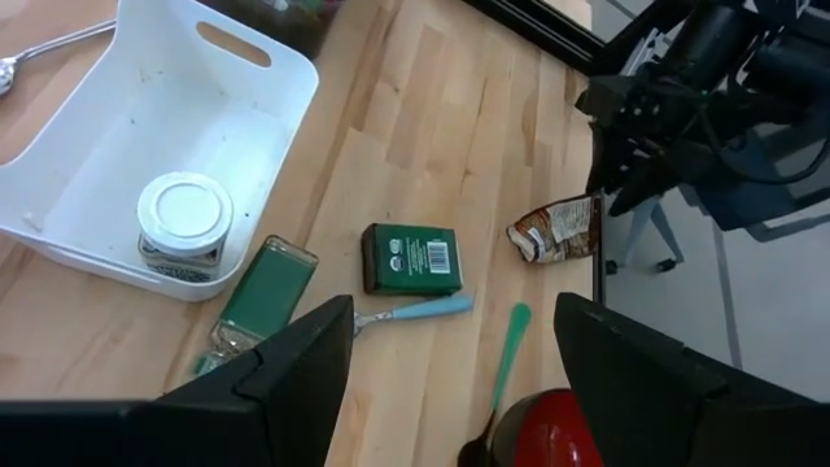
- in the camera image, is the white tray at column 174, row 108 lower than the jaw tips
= no
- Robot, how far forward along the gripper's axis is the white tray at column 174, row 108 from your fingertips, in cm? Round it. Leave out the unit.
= 26
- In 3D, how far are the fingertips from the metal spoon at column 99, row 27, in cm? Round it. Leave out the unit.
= 40
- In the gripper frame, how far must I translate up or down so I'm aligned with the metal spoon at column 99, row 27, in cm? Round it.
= up: 10
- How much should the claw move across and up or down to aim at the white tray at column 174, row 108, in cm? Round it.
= left: 21, up: 4
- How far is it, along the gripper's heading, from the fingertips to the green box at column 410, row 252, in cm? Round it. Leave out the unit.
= 24
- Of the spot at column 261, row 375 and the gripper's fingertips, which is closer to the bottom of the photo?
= the spot at column 261, row 375
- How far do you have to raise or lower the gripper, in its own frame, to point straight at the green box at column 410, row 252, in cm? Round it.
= down: 8
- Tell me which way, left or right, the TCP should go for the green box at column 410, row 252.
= left
